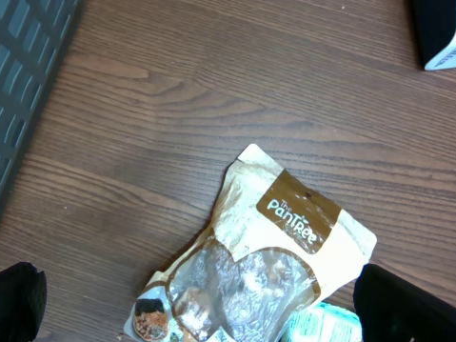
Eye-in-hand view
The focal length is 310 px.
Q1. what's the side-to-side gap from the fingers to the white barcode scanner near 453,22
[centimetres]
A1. Right: 25.4 centimetres.

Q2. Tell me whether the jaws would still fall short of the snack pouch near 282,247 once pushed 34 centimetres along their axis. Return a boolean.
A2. False

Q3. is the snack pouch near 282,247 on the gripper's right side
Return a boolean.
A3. True

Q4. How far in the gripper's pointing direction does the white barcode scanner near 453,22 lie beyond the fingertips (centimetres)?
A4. 25.8 centimetres.

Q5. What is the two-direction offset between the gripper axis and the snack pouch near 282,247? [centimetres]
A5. Right: 8.6 centimetres, down: 11.6 centimetres.

